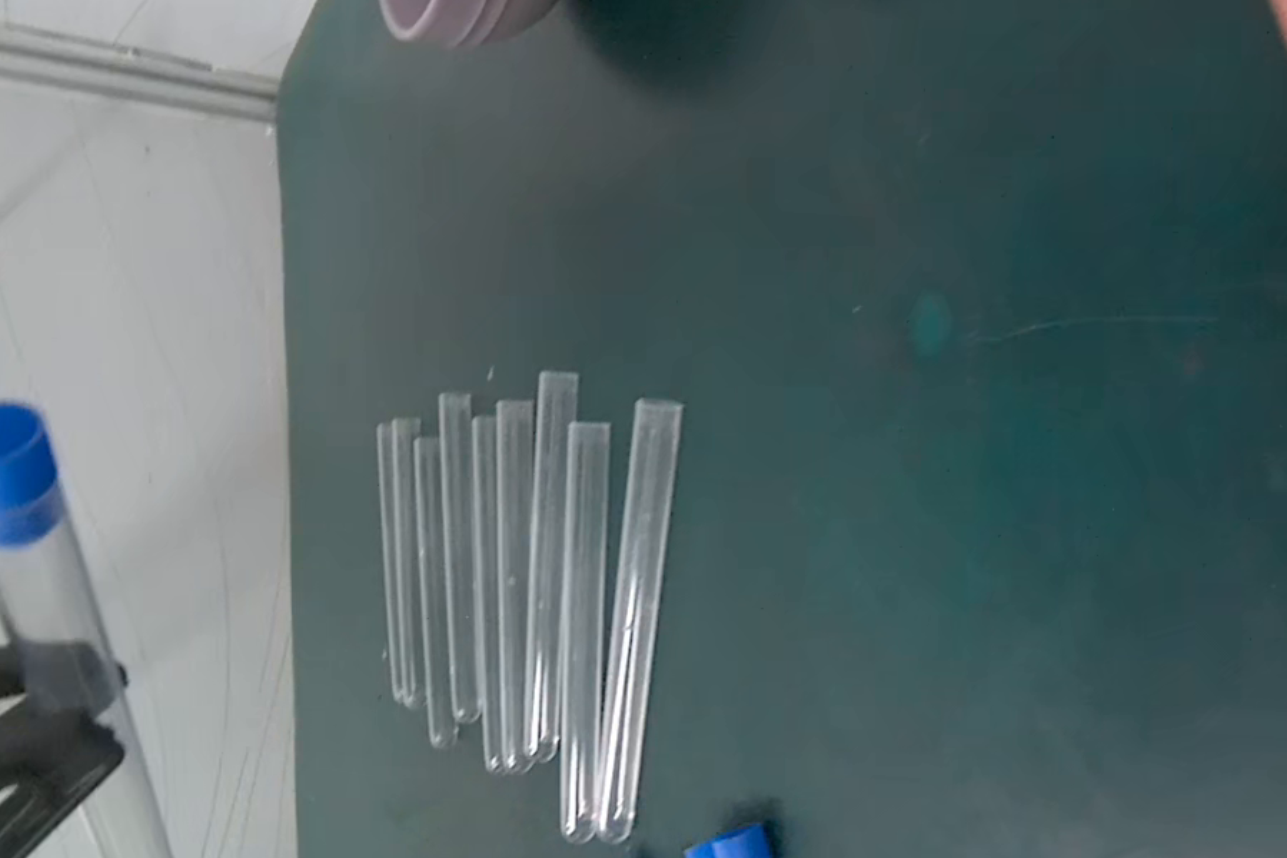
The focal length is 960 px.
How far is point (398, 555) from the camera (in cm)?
58.0
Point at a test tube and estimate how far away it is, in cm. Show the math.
Position in the image: (661, 415)
Opposite edges: (607, 838), (659, 401)
Size in the image = sqrt((659 - 607)^2 + (838 - 401)^2) = 440 px
Actual size: about 15.4 cm
Distance = focal length * actual size / size in the image = 960 * 15.4 / 440 = 33.6 cm
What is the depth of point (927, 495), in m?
0.24
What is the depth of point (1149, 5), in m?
0.19
